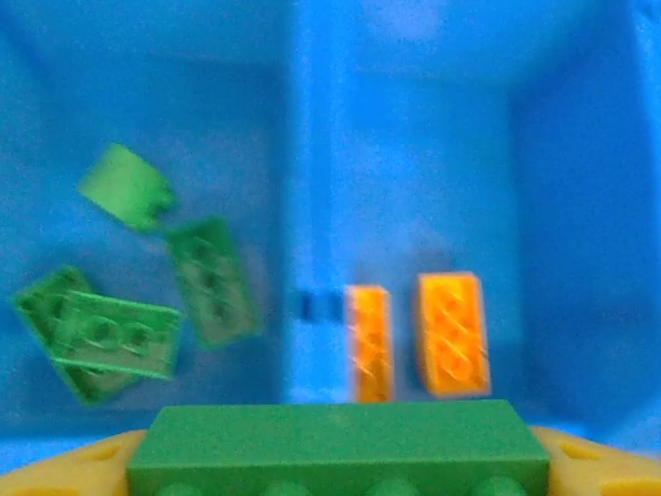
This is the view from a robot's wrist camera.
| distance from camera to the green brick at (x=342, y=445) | 3.0 inches. |
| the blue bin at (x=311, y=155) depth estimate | 7.4 inches. |
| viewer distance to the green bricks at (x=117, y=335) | 9.0 inches. |
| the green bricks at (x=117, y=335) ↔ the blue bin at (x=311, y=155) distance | 4.8 inches. |
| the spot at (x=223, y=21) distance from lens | 10.7 inches. |
